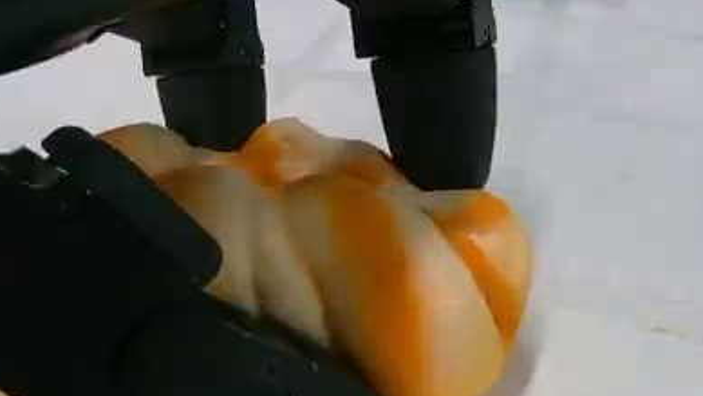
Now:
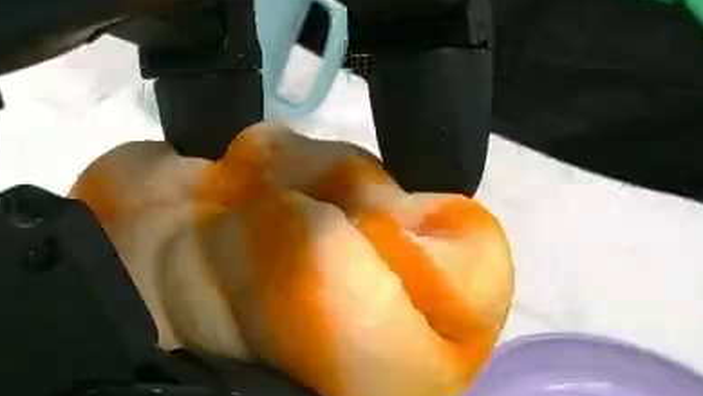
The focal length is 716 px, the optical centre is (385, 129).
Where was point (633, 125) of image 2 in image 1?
out of view
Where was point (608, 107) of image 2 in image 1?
out of view
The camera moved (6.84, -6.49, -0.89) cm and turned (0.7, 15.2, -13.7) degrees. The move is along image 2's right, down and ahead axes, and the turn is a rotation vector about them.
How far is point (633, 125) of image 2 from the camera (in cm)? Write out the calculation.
Match in image 1: out of view, so can't triangulate
Estimated depth ≈ 69.1 cm
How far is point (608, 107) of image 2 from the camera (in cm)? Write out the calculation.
Match in image 1: out of view, so can't triangulate
Estimated depth ≈ 68.9 cm
